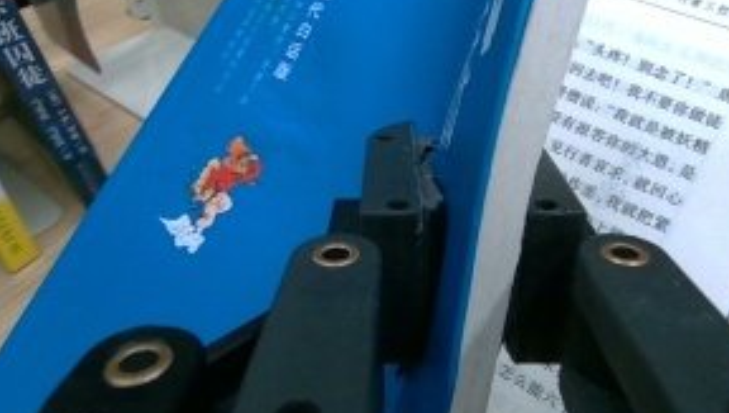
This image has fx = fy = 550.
Question: How far does the spot at pixel (487, 155) lie from the point of view of this shot (millimeters)? Just the number.
Answer: 75

Question: How far does the spot at pixel (249, 355) lie from the point of view of this shot (millimeters)? Just the number.
Answer: 73

Question: How far does the spot at pixel (29, 127) lie from the point of view of this shot (millimeters)? Just the number.
Answer: 276

Question: How far does the spot at pixel (525, 241) lie from the point of view of this shot (millimeters)? Just the number.
Answer: 80

Question: How far does the spot at pixel (122, 135) lie from the point of view of this shot (millimeters)? Just the number.
Answer: 348

Question: How far does the spot at pixel (674, 361) lie from the point of view of this shot (millimeters)? Just the number.
Answer: 53

Question: How far is the spot at pixel (29, 196) from where the picture was taken (millimeters)? Just the number.
Answer: 308

